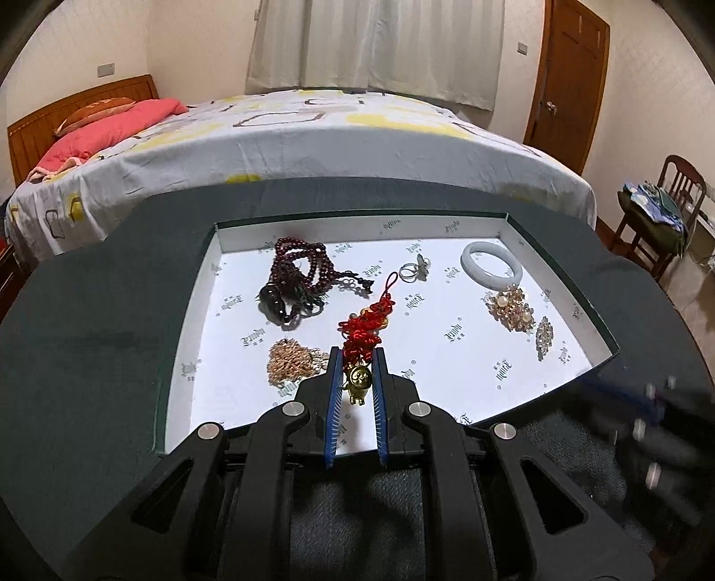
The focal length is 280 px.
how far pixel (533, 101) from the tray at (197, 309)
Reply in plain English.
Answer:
I'd say 242.0cm.
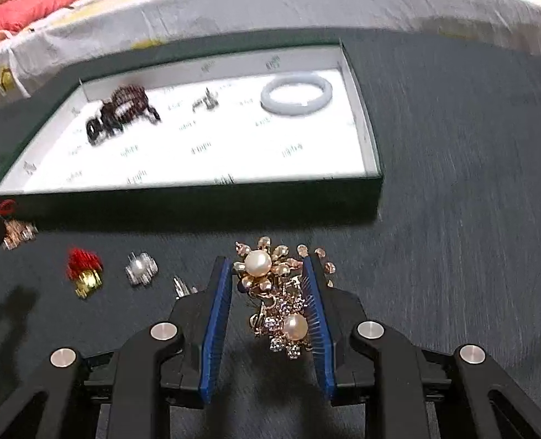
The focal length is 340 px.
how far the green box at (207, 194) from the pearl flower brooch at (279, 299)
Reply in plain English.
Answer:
I'd say 10.0cm.
